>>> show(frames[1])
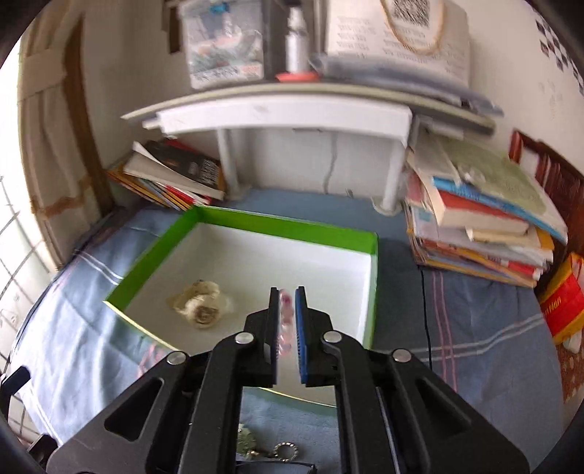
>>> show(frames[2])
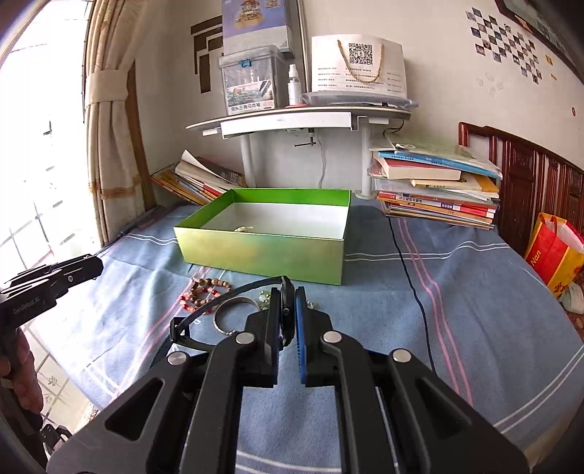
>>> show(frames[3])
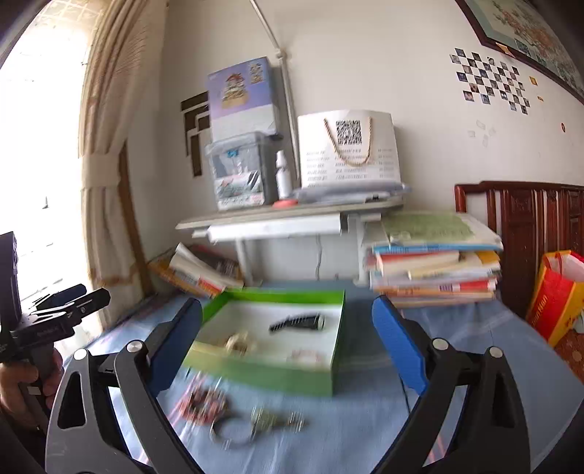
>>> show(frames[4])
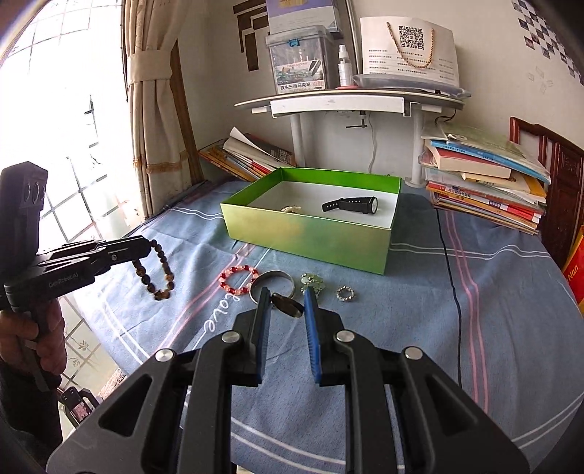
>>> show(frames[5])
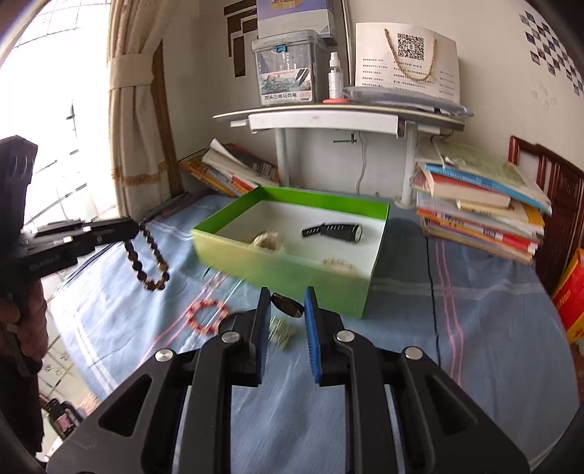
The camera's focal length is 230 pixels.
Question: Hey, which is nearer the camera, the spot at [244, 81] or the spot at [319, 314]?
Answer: The spot at [319, 314]

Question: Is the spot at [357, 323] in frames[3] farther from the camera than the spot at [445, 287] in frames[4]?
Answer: Yes

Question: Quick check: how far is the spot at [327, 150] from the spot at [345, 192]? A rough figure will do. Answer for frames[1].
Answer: Approx. 0.11 metres

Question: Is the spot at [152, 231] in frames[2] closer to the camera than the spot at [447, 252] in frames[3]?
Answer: No

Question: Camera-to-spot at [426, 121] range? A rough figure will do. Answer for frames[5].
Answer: Approx. 0.25 metres

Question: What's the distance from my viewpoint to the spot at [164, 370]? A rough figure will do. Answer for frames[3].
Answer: Approx. 0.07 metres

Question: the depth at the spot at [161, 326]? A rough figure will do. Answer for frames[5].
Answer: Approx. 0.26 metres

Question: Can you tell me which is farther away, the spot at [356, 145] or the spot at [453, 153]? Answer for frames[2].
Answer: The spot at [356, 145]

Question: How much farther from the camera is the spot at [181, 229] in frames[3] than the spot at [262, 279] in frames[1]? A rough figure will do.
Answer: 0.15 metres

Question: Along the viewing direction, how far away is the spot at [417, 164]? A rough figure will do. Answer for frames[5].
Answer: Approx. 0.45 metres

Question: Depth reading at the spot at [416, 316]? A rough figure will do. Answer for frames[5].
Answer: Approx. 0.25 metres

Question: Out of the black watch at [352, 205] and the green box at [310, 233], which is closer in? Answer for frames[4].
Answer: The green box

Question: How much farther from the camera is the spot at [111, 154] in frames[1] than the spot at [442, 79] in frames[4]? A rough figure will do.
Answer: 0.08 metres

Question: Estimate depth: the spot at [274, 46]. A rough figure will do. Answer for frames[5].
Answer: Approx. 0.36 metres

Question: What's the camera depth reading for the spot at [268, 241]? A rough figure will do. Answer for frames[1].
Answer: Approx. 0.32 metres

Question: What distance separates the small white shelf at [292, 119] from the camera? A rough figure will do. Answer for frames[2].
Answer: Approx. 0.36 metres

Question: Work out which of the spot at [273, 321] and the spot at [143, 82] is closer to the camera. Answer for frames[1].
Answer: The spot at [273, 321]

